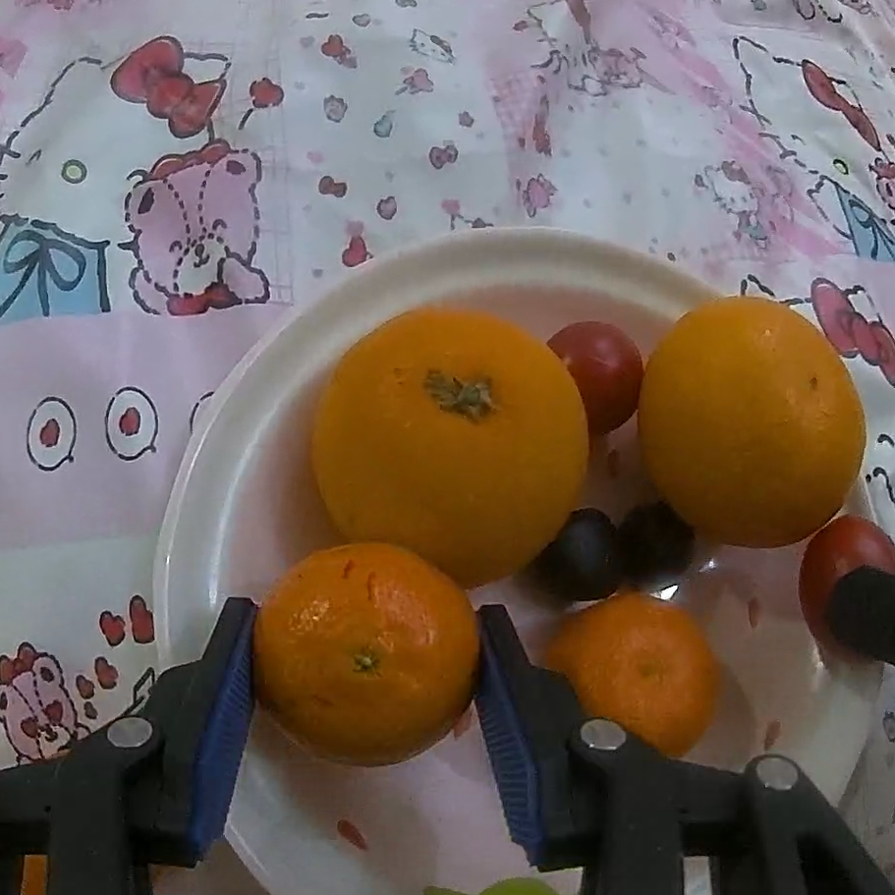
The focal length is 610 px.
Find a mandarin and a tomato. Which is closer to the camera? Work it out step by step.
Mandarin: pixel (366, 640), depth ≈ 9.8 cm
Tomato: pixel (601, 356), depth ≈ 14.5 cm
Compare the depths: 9.8 < 14.5
Closer: mandarin
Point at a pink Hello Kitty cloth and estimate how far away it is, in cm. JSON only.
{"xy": [61, 116], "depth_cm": 17.3}
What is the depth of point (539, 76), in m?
0.180
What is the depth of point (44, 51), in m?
0.189
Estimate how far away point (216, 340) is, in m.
0.157
